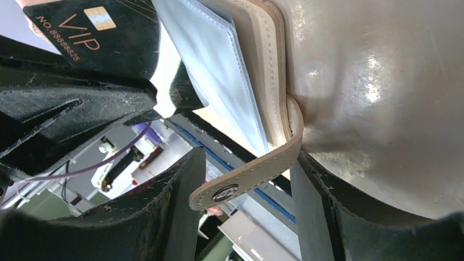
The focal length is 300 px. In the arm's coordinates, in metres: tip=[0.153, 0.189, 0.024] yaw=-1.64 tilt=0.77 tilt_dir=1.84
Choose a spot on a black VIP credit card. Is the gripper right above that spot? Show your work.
Black VIP credit card: pixel (99, 26)
Spot straight below the gripper: (258, 140)
Offset right in the picture ≈ -0.076 m
Offset up in the picture ≈ 0.042 m
Picture right, in the arm's axes = (cos(yaw), sin(yaw)) = (cos(-1.64), sin(-1.64)) = (-0.069, -0.998)
Picture up, in the arm's axes = (-sin(yaw), cos(yaw)) = (0.998, -0.069)
Move = offset right * picture right + offset up * picture up = -0.076 * (-0.069, -0.998) + 0.042 * (0.998, -0.069) = (0.047, 0.073) m
Target = tip + move = (0.153, 0.189) + (0.047, 0.073) = (0.200, 0.262) m
Distance to move = sqrt(0.047^2 + 0.073^2) = 0.087 m
Lined up (within 0.02 m)? 0.087 >= 0.02, so no
